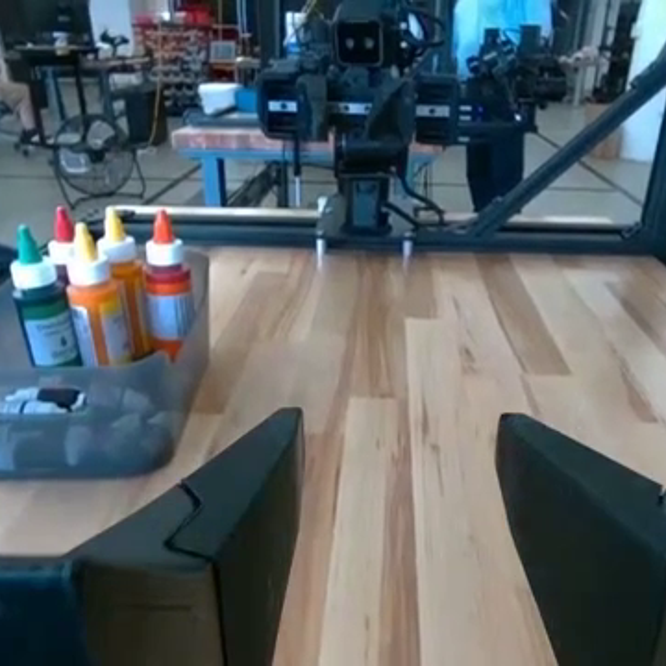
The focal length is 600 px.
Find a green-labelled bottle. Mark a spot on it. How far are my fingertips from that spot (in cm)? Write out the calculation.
Where the fingertips would meet: pixel (412, 442), depth ≈ 11.0 cm
Green-labelled bottle: pixel (39, 295), depth ≈ 41.4 cm
Forward = object depth - fingertip depth = 41.4 - 11.0 = 30.4 cm
Right of the fingertips ≈ -23.0 cm
Down from the fingertips ≈ -4.9 cm
Distance = √(forward² + right² + down²) = √(30.4² + (-23.0)² + (-4.9)²) = 38.4 cm
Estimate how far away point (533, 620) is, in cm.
27.7
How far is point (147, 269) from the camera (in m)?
0.456
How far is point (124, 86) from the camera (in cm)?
409.4
